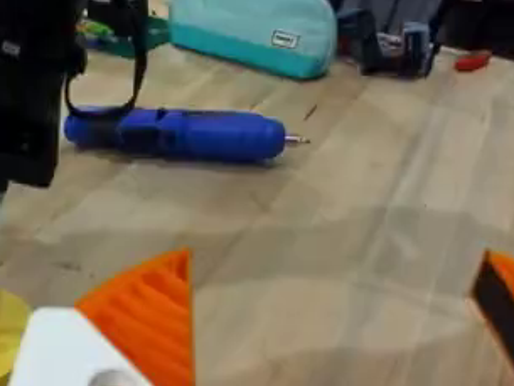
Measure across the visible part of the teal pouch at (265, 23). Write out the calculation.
True size ≈ 22.4 cm
Edge pixels: (173, 0), (336, 41)
Apparent size = √((336 − 173)² + (41 − 0)²) = 168 px
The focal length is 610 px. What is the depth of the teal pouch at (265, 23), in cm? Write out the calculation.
Depth = focal length × true size ÷ apparent size = 610 × 22.4 ÷ 168 = 81.3 cm
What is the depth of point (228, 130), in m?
0.554
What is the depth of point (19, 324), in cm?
37.3
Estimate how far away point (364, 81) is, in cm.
77.1
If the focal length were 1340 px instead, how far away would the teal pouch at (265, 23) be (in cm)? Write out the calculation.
Depth = focal length × true size ÷ apparent size = 1340 × 22.4 ÷ 168 = 178.7 cm
